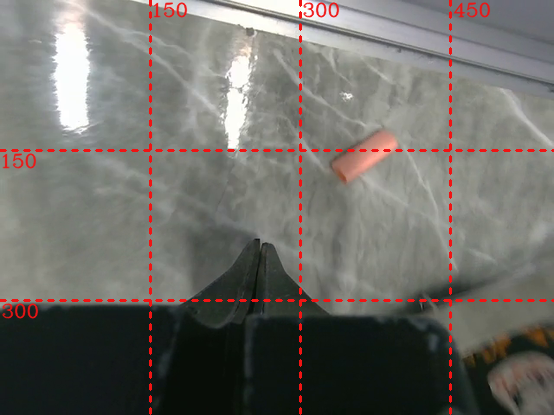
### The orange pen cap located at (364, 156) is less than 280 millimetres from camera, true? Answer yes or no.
yes

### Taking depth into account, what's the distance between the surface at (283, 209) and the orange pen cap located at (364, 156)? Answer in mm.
approx. 46 millimetres

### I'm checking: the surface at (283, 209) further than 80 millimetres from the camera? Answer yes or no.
yes

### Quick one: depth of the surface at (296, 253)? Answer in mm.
approx. 175 millimetres

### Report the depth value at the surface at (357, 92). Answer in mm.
approx. 156 millimetres

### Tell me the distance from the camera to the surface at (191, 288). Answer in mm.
approx. 166 millimetres

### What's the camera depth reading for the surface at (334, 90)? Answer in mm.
approx. 153 millimetres

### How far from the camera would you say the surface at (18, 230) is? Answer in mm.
approx. 138 millimetres

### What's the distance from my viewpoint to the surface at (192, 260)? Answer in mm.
approx. 162 millimetres

